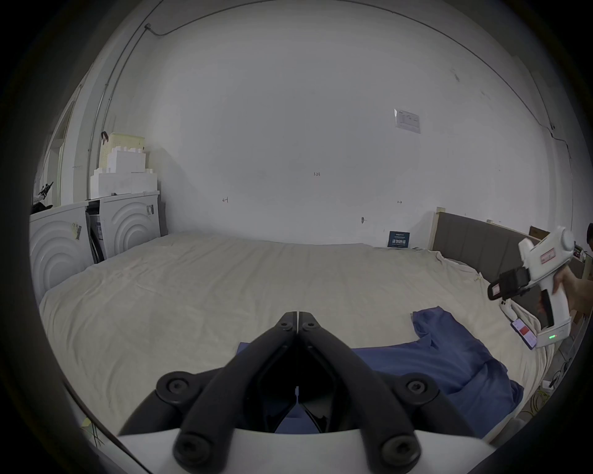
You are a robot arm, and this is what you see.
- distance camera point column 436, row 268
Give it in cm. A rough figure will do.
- About 72 cm
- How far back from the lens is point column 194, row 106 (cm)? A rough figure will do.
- About 100 cm
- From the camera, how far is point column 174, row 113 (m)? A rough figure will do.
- About 1.02 m
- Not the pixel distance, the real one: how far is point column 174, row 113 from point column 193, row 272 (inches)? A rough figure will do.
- About 57 in
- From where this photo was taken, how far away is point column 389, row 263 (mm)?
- About 834 mm
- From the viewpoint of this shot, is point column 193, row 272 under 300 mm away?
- No
